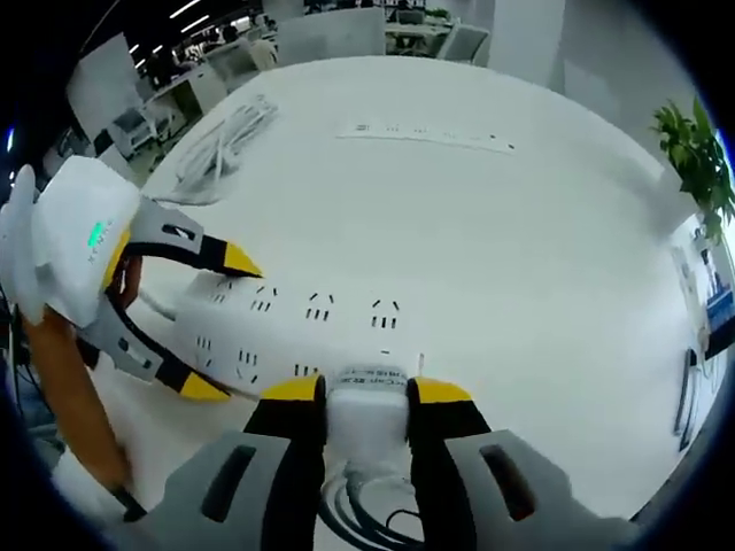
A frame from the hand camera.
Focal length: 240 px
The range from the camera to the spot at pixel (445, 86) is 16 inches.
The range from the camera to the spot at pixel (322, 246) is 9 inches.
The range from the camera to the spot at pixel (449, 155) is 11 inches.
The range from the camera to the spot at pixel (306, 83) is 18 inches.
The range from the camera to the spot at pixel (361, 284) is 8 inches.
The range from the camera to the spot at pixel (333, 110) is 14 inches.
